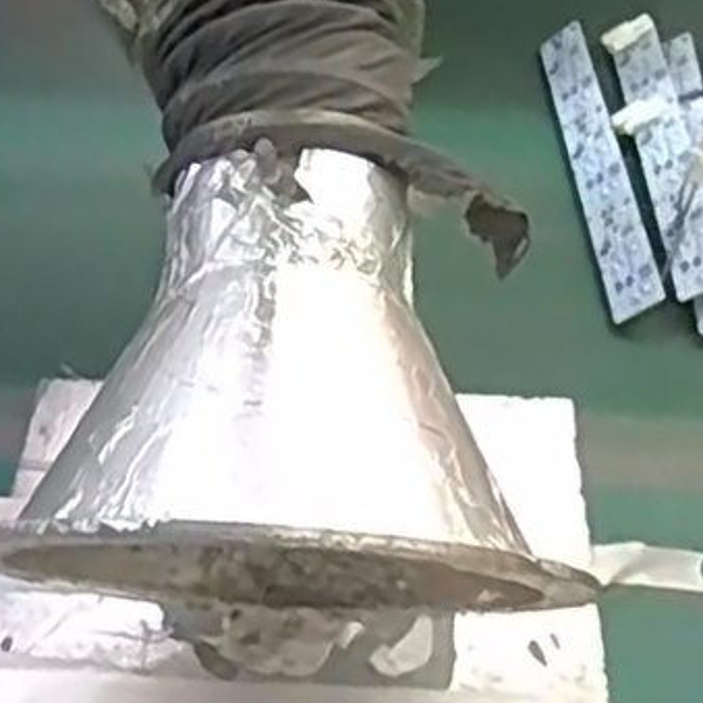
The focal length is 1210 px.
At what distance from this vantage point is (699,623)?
1.479 feet

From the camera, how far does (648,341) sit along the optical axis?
54.0 cm

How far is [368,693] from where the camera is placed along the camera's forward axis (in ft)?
1.397

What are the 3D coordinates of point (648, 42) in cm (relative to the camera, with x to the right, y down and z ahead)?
(15.6, -16.4, 64.4)

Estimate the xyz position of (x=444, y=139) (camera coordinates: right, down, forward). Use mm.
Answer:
(46, -105, 597)

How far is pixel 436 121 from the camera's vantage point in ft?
1.981

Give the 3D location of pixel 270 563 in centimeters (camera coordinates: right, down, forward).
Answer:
(-2.8, 7.1, 41.9)

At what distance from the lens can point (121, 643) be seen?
43.4 centimetres

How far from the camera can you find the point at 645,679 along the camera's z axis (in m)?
0.435

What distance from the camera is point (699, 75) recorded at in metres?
0.630

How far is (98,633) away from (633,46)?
41.2 cm

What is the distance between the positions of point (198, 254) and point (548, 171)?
0.291 meters

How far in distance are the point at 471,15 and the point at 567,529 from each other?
1.044 feet

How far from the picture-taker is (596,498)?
47.5 centimetres

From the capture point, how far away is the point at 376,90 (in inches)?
14.20
